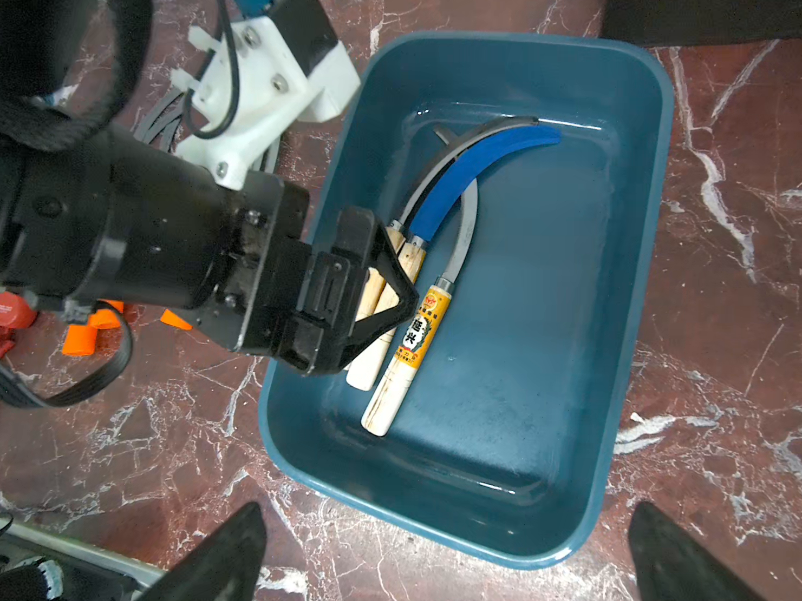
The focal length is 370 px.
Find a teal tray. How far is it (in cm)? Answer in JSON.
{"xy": [529, 341], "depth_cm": 31.3}
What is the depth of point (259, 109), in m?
0.16
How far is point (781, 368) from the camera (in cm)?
27.7
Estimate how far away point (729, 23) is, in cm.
31.8
